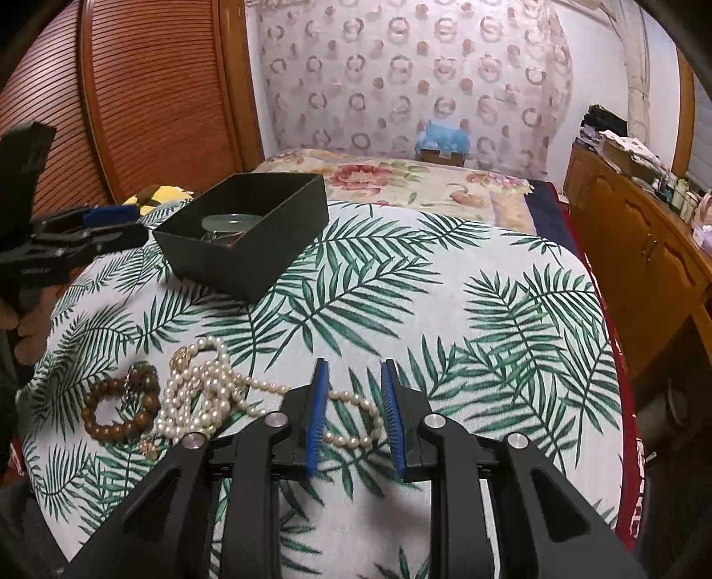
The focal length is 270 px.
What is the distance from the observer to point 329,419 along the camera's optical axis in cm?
14.1

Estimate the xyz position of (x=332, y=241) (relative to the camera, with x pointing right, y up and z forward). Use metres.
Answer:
(-0.021, 0.057, 0.258)

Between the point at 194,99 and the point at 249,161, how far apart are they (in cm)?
64.0

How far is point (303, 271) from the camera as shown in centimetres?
23.0

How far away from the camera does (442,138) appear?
1.604m

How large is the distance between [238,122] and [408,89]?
118.7cm

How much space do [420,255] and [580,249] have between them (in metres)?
0.859

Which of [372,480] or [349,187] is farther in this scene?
[349,187]

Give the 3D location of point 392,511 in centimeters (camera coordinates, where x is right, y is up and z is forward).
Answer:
(1.8, -10.2, 10.3)

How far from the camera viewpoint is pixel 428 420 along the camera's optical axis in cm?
7.9

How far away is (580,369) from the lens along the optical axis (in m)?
0.141

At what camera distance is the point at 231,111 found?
3.344 feet

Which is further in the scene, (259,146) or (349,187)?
(259,146)

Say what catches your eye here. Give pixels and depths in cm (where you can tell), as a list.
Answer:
- palm-leaf cloth [445, 290]: 20.3 cm
- pearl necklace [209, 392]

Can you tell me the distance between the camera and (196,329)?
192 mm

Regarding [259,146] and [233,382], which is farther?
[259,146]

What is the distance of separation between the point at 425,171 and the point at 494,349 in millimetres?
1162

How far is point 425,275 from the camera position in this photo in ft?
0.707
